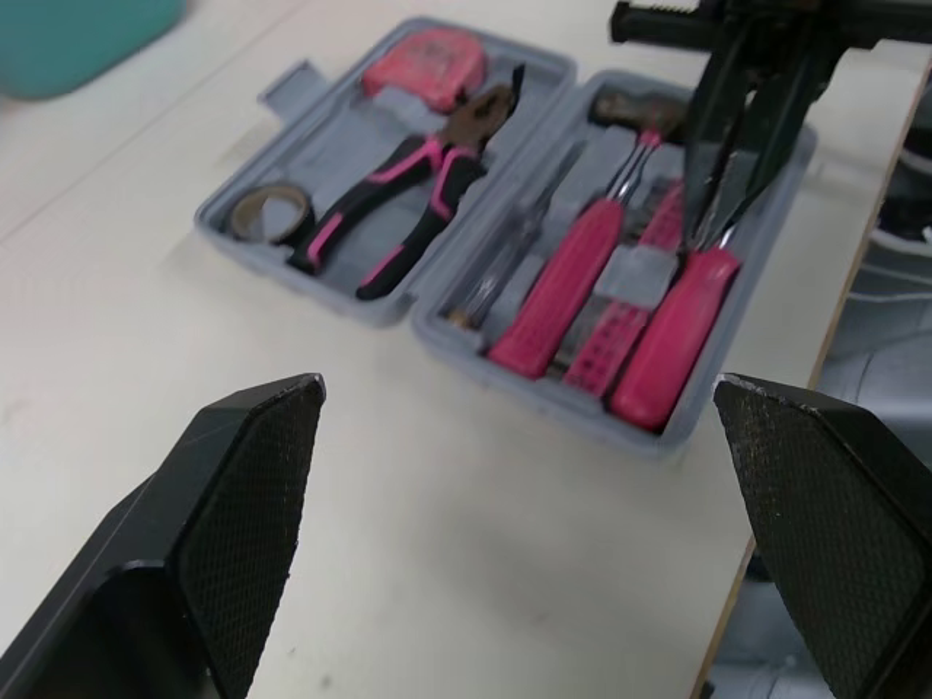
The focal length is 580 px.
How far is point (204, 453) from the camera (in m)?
0.067
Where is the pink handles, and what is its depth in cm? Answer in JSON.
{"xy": [567, 293], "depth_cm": 24.3}
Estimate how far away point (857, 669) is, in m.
0.065
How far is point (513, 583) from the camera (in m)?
0.200
